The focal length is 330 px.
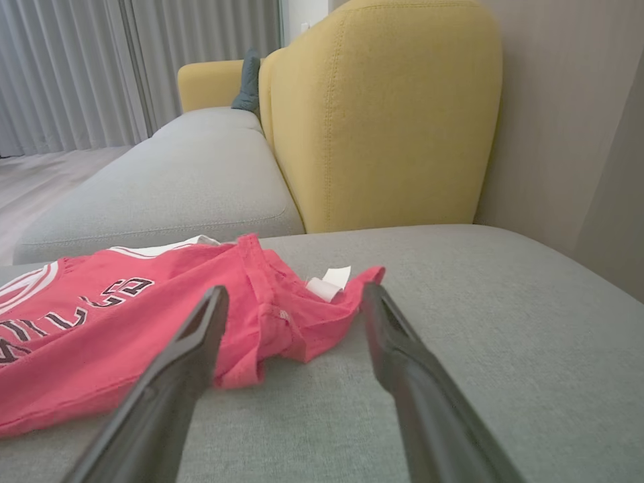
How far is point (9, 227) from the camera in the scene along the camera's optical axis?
1.474 metres

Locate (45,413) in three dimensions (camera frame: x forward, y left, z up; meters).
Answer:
(0.176, 0.170, -0.105)

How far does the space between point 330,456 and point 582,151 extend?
51.2 cm

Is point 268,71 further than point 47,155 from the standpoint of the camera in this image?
No

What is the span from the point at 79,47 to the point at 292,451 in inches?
162.53

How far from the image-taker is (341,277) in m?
0.316

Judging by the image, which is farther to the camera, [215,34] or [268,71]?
[215,34]

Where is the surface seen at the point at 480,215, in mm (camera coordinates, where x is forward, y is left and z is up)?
(662, -300, 48)

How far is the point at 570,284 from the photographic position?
0.359 meters

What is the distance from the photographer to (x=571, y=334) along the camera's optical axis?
28.4cm

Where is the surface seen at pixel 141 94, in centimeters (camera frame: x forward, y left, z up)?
(328.6, 183.2, 149.6)

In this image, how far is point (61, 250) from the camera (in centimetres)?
55.0

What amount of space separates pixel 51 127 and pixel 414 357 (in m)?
4.343

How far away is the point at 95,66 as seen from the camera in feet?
10.105

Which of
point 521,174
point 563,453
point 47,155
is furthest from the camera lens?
point 47,155

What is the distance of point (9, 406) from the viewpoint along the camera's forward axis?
176 millimetres

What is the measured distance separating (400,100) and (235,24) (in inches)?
137.41

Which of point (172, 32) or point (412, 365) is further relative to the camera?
point (172, 32)

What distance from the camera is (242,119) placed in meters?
1.897

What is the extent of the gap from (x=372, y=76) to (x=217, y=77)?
97.57 inches

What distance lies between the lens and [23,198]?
1.905 metres

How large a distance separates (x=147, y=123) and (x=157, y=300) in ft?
12.545

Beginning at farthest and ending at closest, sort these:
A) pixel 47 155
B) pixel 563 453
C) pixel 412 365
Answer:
1. pixel 47 155
2. pixel 563 453
3. pixel 412 365
